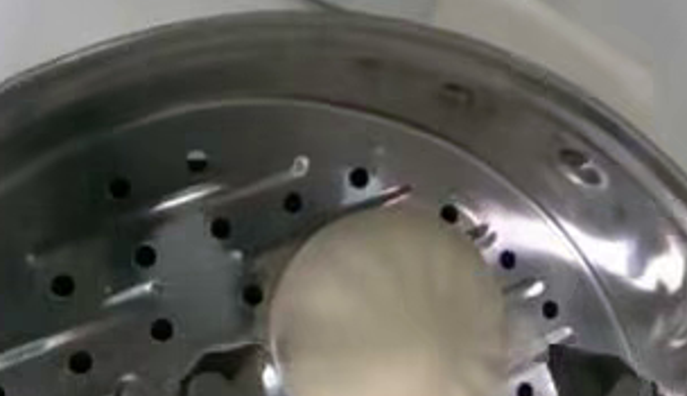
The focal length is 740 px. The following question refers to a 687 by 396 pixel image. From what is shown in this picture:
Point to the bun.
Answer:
(394, 336)

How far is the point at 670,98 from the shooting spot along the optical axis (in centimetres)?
46.5

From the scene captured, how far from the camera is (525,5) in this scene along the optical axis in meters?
0.433

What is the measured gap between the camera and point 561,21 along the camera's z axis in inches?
17.30

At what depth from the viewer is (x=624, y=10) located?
0.460m

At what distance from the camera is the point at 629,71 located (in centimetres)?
45.1

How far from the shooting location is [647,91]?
0.450 meters

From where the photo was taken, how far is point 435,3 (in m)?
0.420

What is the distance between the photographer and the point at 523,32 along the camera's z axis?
0.428 m
